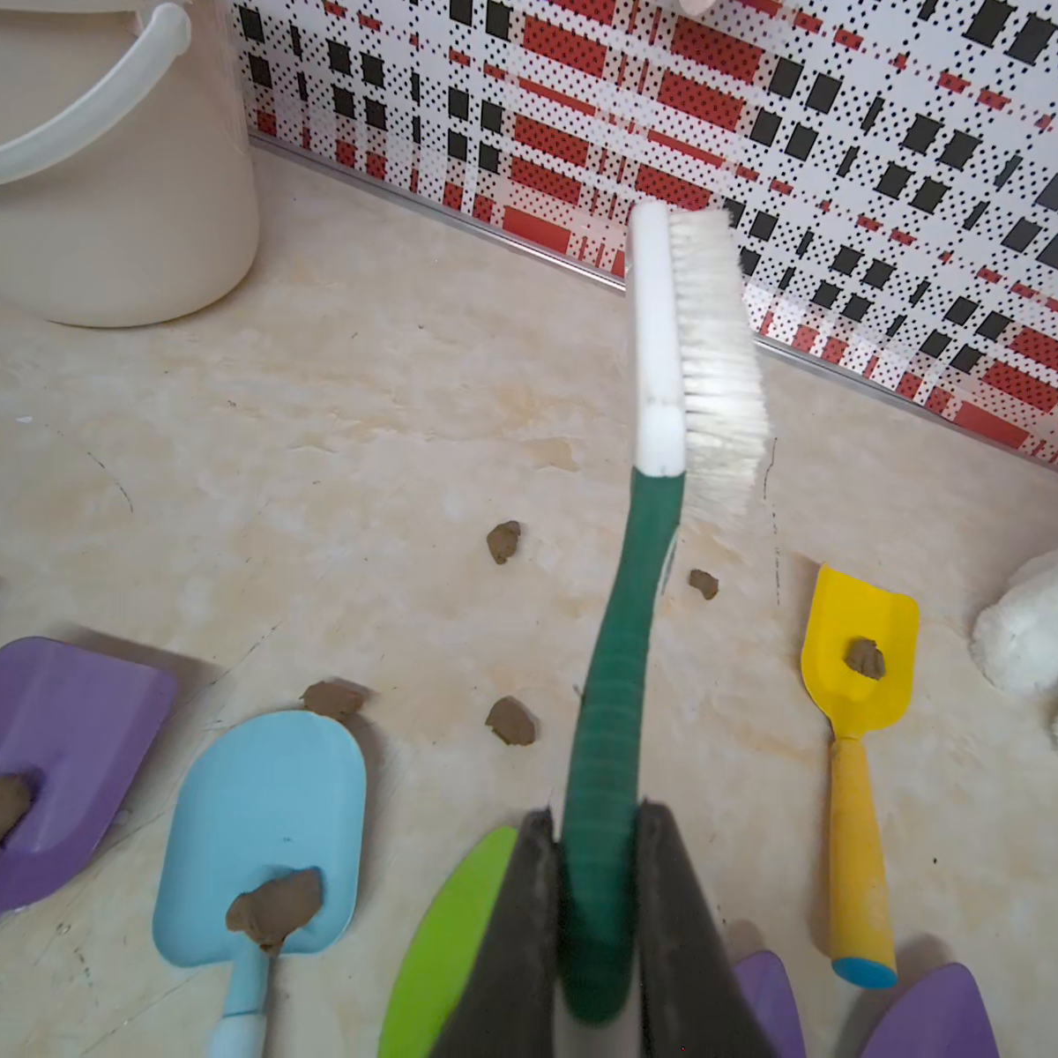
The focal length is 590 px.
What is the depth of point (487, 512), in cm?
36.5
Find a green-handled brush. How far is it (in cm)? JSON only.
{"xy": [701, 446], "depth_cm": 12.4}
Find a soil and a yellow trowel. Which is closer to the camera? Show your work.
Soil: at (265, 912), depth ≈ 22.0 cm
Yellow trowel: at (865, 622), depth ≈ 36.6 cm
Compare the depths: 22.0 < 36.6
Closer: soil
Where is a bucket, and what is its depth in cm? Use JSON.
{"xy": [48, 122], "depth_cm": 25.8}
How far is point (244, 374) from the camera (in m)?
0.382
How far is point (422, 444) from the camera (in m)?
0.383
